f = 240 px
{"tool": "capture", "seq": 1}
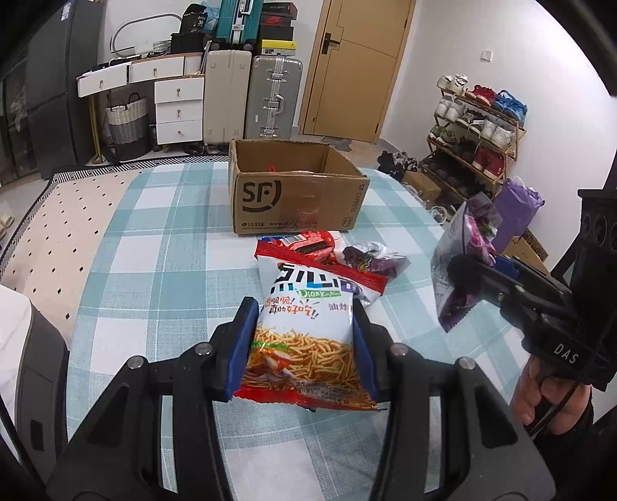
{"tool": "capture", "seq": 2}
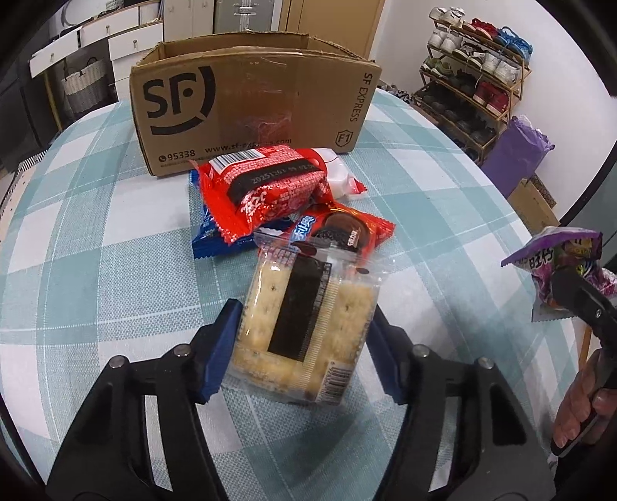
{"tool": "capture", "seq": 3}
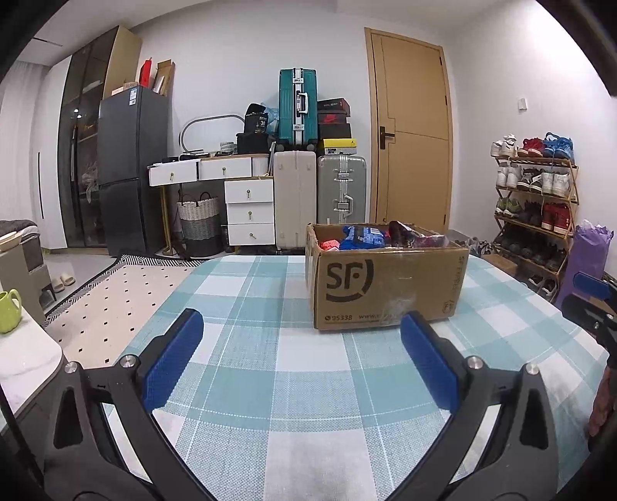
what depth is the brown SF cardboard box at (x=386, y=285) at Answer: Looks like 0.32m.
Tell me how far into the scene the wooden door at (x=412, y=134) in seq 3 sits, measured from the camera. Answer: Around 2.69m.
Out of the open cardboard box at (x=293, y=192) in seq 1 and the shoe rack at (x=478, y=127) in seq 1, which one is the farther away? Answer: It's the shoe rack.
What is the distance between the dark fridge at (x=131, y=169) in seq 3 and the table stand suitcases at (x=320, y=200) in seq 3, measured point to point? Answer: That's roughly 1.81m.
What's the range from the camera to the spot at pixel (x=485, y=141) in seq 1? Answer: It's 1.33m away.
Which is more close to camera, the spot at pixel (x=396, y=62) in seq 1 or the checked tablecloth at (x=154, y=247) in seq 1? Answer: Should be the checked tablecloth at (x=154, y=247) in seq 1.
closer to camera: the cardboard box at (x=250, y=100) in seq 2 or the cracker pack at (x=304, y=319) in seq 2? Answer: The cracker pack, by the look of it.
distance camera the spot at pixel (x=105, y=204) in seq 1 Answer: Looks like 1.24m.
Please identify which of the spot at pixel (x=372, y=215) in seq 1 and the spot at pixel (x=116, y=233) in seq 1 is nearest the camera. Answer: The spot at pixel (x=116, y=233) in seq 1 is closer.
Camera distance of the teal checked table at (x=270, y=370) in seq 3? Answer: 0.26m or so.
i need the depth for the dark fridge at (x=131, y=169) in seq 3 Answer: About 1.69m from the camera.
